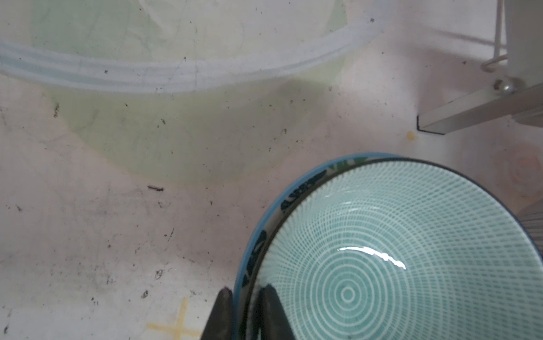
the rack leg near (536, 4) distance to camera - 13.7 centimetres
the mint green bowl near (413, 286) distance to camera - 13.5 centimetres
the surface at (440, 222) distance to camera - 12.4 centimetres
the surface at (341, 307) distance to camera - 13.6 centimetres
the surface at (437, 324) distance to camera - 13.1 centimetres
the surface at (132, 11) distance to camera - 15.3 centimetres
